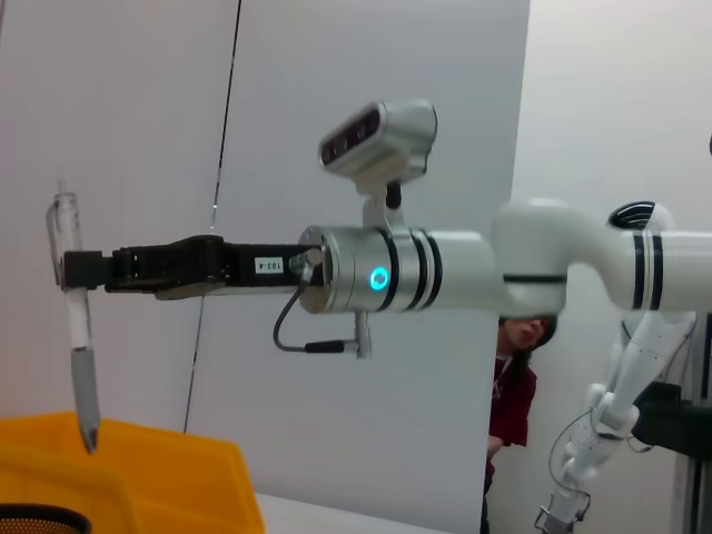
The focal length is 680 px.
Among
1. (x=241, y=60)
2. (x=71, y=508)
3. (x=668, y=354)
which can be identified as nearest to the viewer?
(x=71, y=508)

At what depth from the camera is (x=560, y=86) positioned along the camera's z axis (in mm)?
2464

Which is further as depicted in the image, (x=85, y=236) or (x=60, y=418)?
(x=85, y=236)

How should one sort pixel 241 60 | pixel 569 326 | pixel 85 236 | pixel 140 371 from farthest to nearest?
pixel 569 326, pixel 241 60, pixel 140 371, pixel 85 236

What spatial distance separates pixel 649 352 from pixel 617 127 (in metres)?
0.928

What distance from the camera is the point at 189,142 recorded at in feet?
2.864

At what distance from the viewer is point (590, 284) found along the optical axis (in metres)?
2.380

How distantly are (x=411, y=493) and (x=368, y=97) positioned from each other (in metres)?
0.522

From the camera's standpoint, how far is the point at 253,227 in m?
0.935

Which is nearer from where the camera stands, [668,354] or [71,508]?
[71,508]

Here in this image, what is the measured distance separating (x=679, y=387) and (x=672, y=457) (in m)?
0.405

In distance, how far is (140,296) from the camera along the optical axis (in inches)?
31.17

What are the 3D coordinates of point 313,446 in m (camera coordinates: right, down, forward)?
(-0.046, 0.230, 0.882)

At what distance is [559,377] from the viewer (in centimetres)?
236.6

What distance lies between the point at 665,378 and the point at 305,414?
4.894 feet

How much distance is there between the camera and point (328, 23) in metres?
0.950

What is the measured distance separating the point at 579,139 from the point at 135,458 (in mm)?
2195

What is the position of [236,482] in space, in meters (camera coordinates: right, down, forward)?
(-0.090, 0.171, 0.549)

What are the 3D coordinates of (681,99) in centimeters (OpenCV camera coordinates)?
(115.6, -59.3, 237.9)

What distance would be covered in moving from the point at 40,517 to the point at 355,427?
1.667 ft

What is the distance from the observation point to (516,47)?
88.3 centimetres

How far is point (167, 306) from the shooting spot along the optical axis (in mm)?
854

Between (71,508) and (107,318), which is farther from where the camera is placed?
(107,318)
